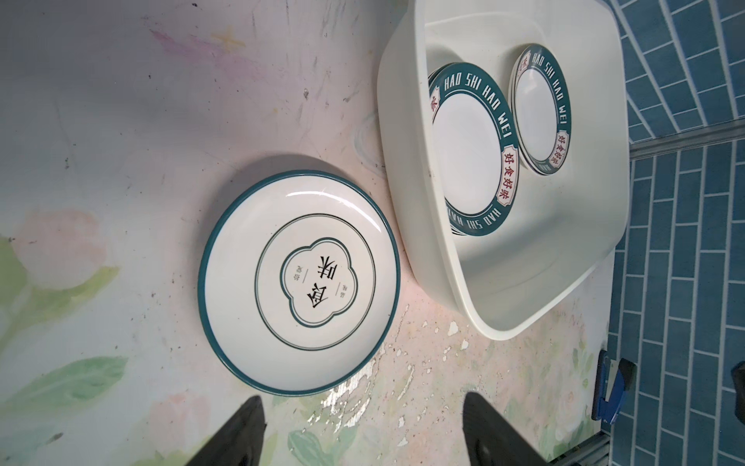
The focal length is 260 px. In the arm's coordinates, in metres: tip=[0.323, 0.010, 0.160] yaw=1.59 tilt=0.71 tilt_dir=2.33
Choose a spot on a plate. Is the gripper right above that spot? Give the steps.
Plate: pixel (301, 269)
Where the gripper would land: (265, 319)
Gap right in the image ≈ 0.031 m
Gap up in the image ≈ 0.037 m
Image right, in the arm's axes = (cos(yaw), sin(yaw)) = (cos(1.59), sin(1.59)) = (-0.019, 1.000)
Image up, in the arm's axes = (-sin(yaw), cos(yaw)) = (-1.000, -0.019)
Move = gap right × image right + gap up × image up = 0.031 × (-0.019, 1.000) + 0.037 × (-1.000, -0.019) = (-0.038, 0.030) m
New position = tip + move = (0.323, 0.010) + (-0.038, 0.030) = (0.285, 0.040) m
Distance to move = √((-0.038)² + 0.030²) = 0.048 m
Lined up (within 0.02 m)? 0.048 ≥ 0.02, so no
